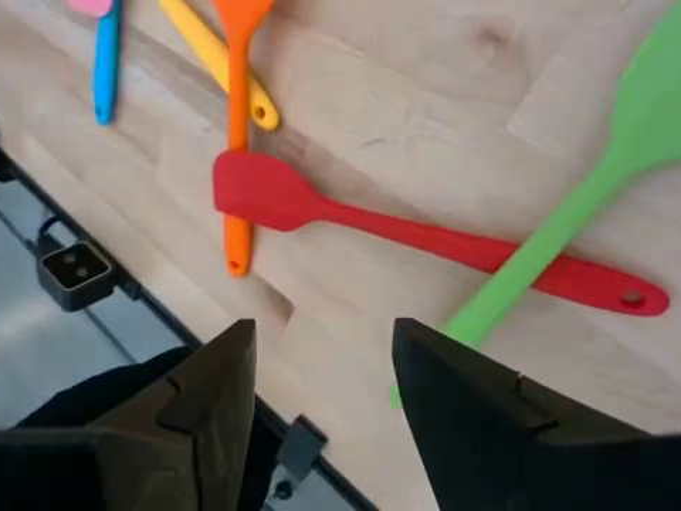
In the image, the sideways direction away from the green spatula located at (671, 104) for the gripper is left.
The green spatula located at (671, 104), as compared with the yellow handle located at (209, 47), is found further to the right in the image.
the depth move for the yellow handle located at (209, 47) to reach the green spatula located at (671, 104), relative to the camera, is closer
Vertical direction in the photo, the red silicone spatula located at (263, 192) to the green spatula located at (671, 104): up.
Relative to the yellow handle located at (209, 47), the red silicone spatula located at (263, 192) is, in the camera's directions, 0.029 m to the right, 0.077 m down and 0.001 m forward.
